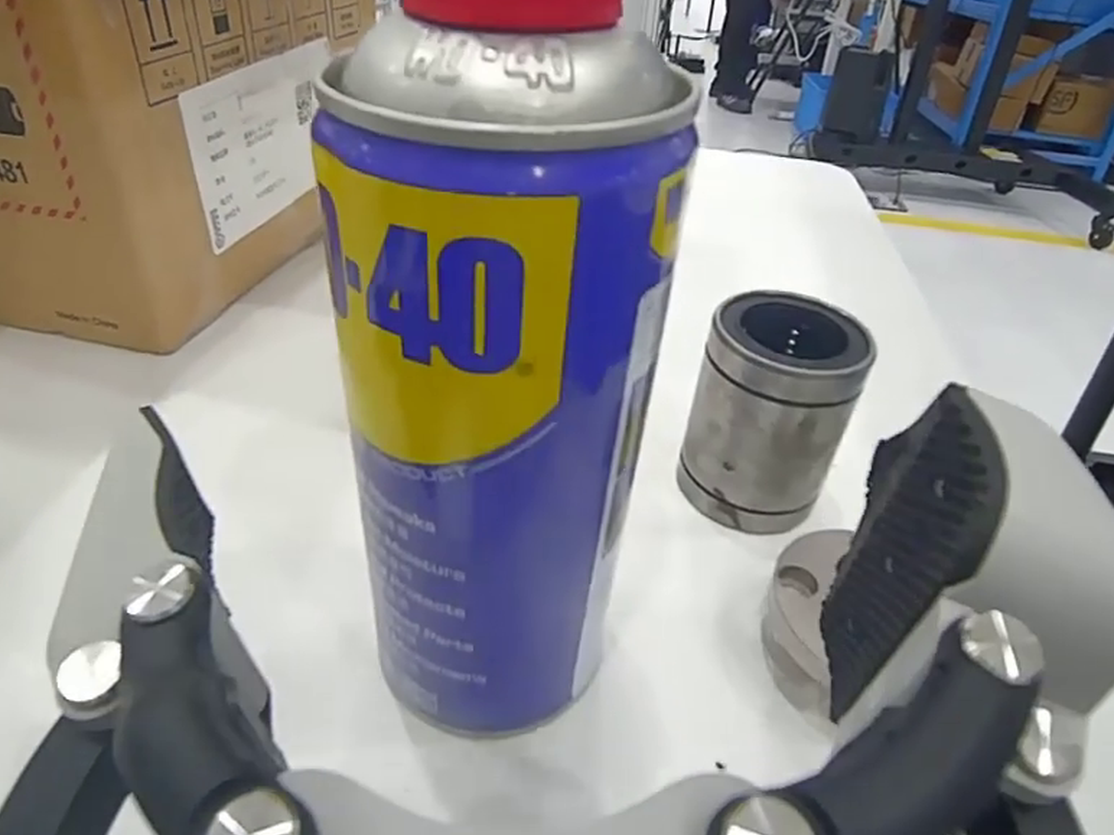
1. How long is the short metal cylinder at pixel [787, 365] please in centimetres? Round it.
Roughly 9 centimeters at its longest.
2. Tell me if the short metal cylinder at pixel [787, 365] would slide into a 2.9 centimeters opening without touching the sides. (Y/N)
N.
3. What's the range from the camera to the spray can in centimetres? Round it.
I'd say 9 centimeters.
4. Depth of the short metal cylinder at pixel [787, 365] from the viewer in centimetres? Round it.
Maybe 21 centimeters.
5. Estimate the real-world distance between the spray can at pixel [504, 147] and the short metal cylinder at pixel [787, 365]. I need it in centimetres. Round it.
Estimated: 15 centimeters.
